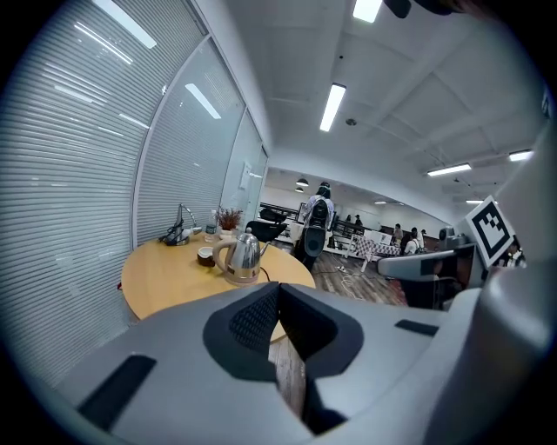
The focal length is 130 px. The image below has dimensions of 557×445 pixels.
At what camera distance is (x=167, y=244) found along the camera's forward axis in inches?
25.02

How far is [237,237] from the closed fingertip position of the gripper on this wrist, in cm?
46.2

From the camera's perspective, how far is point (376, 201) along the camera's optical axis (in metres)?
4.416

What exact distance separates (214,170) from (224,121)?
58.0 centimetres

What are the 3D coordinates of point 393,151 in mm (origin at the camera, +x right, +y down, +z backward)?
(3575, -2180, -3029)

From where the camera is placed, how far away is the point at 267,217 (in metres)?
1.353

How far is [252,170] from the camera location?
8.387ft

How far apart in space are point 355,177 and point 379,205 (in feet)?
6.931

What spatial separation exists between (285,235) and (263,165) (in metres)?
2.096

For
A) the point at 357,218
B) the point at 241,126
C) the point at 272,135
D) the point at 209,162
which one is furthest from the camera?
the point at 357,218

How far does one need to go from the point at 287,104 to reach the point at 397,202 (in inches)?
170.62

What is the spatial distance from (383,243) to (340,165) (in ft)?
7.865

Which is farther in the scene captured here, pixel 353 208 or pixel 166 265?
pixel 353 208

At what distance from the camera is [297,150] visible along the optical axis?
3.475 meters

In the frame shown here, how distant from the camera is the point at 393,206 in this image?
4266mm

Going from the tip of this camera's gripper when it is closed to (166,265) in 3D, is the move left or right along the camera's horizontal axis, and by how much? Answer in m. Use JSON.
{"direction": "left", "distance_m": 0.517}

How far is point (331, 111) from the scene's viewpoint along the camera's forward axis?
180.8cm

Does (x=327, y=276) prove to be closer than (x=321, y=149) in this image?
Yes

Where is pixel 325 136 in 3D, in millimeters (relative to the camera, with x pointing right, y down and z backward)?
(1346, -2437, -3280)

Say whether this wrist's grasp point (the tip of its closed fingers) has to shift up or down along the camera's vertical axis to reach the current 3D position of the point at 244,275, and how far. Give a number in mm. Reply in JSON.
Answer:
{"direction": "down", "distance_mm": 170}

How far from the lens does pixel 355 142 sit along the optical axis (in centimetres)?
319.5

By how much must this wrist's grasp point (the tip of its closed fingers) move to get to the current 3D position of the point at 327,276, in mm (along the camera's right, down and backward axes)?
(892, 979, -2136)

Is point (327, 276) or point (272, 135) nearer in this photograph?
point (327, 276)

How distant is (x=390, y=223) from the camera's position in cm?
433.4

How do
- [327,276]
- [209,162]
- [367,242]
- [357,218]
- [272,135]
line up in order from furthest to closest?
[357,218]
[272,135]
[367,242]
[327,276]
[209,162]

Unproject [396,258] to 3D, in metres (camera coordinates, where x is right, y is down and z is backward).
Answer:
(0.151, 0.048, -0.132)

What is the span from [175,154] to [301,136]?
355.5 centimetres
